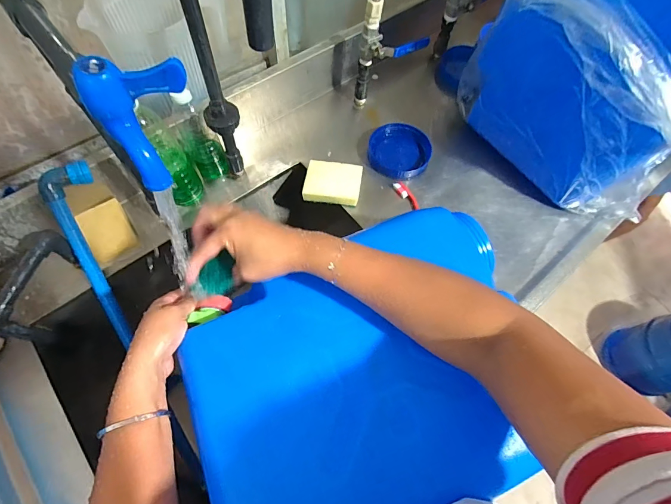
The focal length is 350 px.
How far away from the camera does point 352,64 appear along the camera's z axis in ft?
2.48

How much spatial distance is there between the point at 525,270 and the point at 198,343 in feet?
1.77

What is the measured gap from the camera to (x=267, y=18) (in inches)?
9.81

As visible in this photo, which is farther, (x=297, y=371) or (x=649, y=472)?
(x=297, y=371)

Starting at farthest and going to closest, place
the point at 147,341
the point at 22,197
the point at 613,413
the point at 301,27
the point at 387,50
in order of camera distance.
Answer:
1. the point at 301,27
2. the point at 387,50
3. the point at 22,197
4. the point at 147,341
5. the point at 613,413

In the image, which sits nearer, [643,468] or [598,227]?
[643,468]

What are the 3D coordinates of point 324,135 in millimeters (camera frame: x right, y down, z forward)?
(-22, -242, 733)

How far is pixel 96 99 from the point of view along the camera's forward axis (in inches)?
8.77

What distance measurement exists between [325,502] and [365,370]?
0.384 ft

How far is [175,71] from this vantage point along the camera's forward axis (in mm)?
220

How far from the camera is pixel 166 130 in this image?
541mm

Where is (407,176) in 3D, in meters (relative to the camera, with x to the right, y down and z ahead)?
(0.140, -0.147, 0.683)

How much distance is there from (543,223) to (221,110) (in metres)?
0.60

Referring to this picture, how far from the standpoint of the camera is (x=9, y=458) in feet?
1.53

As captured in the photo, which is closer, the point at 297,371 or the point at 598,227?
the point at 297,371

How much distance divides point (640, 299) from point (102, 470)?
77.66 inches

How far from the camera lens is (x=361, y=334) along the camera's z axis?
0.37 meters

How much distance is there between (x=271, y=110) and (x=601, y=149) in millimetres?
574

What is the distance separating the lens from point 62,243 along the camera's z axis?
531 mm

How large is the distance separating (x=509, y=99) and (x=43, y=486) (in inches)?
35.98

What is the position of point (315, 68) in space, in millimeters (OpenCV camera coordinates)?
(-41, -368, 704)

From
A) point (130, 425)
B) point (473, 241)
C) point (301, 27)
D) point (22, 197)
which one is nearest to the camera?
point (130, 425)

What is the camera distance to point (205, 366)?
0.37m
